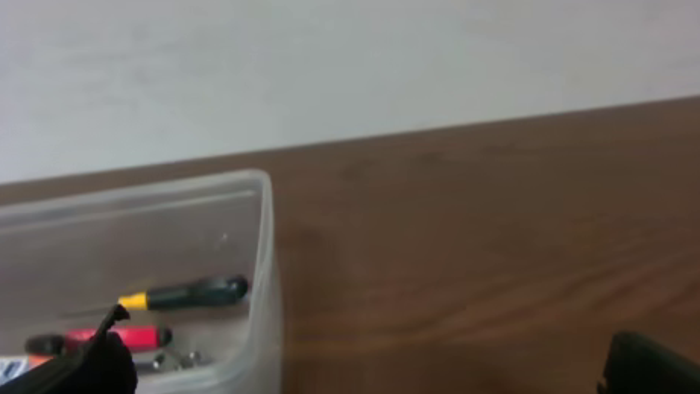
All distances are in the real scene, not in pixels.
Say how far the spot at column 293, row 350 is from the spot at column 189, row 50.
approximately 14.7 in
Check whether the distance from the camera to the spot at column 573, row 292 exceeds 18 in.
no
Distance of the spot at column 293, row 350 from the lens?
approximately 13.5 in
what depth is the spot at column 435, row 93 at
approximately 23.6 in
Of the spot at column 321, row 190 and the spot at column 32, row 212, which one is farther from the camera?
the spot at column 321, row 190
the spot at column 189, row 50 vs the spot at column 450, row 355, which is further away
the spot at column 189, row 50
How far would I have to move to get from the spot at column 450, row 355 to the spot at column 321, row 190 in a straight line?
approximately 10.0 in
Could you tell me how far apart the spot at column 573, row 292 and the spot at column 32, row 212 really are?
approximately 15.3 in
